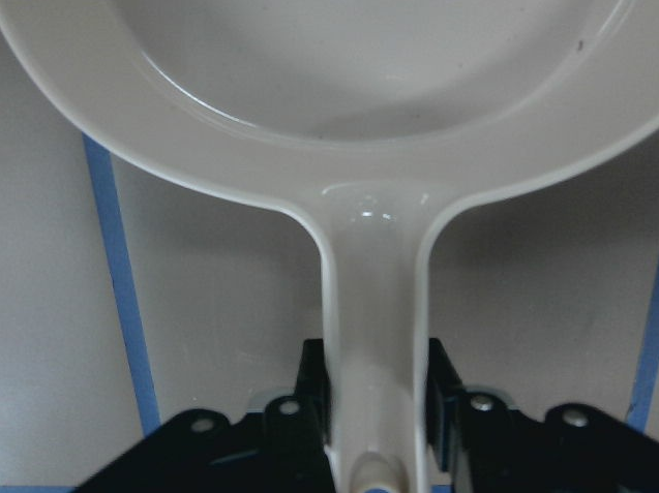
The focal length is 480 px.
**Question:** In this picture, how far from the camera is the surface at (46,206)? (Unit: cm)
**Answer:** I'd say 20.5 cm.

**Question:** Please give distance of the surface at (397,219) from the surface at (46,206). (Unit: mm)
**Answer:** About 150 mm, straight-line.

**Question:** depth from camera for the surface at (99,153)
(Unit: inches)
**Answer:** The camera is 7.8 in from the surface at (99,153).

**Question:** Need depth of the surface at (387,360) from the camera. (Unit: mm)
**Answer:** Somewhere near 152 mm.

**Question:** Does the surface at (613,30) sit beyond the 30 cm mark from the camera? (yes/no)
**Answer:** No.

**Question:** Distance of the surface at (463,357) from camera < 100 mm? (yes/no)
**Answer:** No.

